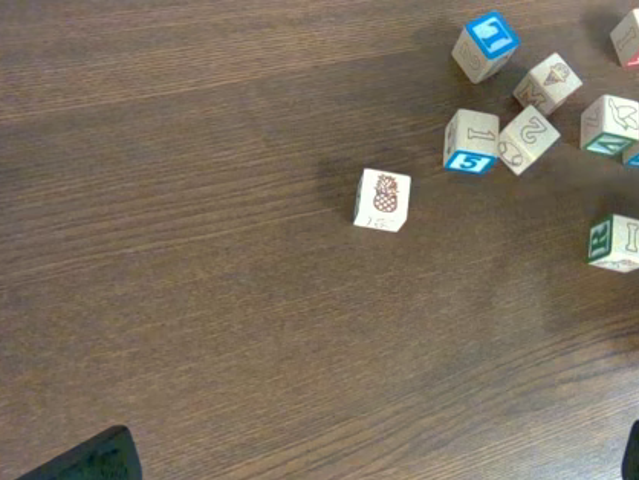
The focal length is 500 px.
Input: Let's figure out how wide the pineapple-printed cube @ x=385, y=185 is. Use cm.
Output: approx. 3.3 centimetres
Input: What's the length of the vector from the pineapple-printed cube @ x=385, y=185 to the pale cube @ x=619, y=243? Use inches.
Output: approx. 6.5 inches
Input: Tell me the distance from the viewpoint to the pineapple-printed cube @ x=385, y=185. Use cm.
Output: approx. 31.3 centimetres
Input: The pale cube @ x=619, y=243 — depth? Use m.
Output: approx. 0.336 metres
